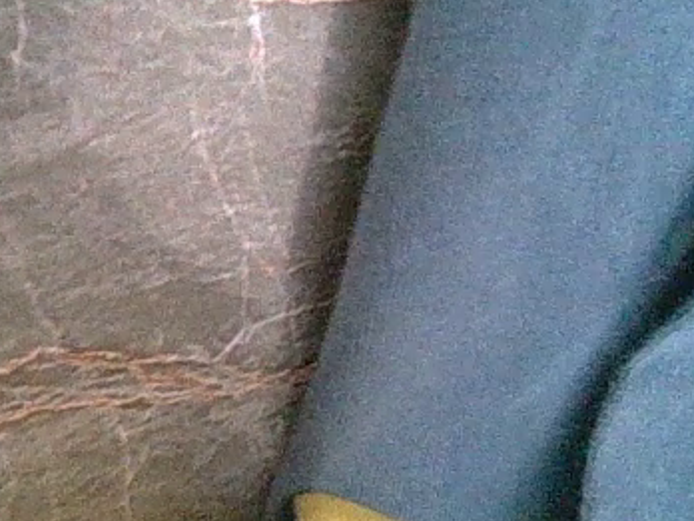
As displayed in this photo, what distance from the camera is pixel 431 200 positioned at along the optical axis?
85 millimetres

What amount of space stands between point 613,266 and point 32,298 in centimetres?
6.9

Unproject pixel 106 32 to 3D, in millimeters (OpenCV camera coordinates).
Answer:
(-21, -20, 68)

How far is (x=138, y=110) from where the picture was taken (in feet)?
0.232

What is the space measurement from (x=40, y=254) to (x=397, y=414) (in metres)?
0.044

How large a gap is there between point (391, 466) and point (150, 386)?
0.031 metres

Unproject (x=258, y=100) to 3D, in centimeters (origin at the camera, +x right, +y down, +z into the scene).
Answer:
(-0.9, -1.6, 7.6)

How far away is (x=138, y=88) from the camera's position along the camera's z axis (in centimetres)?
7.0

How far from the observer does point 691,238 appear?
0.354ft

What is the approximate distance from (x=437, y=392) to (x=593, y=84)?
39 millimetres

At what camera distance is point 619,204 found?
0.324 ft

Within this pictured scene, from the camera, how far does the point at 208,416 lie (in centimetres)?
8.3

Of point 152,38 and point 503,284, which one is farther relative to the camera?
point 503,284

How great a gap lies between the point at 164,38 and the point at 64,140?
13mm

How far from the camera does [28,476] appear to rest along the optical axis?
0.075 meters

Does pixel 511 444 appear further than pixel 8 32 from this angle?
Yes

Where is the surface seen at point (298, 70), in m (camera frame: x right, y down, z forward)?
(-0.005, -0.019, 0.078)

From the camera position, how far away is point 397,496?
0.096 m

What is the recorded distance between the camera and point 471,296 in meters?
0.091

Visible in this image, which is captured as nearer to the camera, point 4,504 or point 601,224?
point 4,504
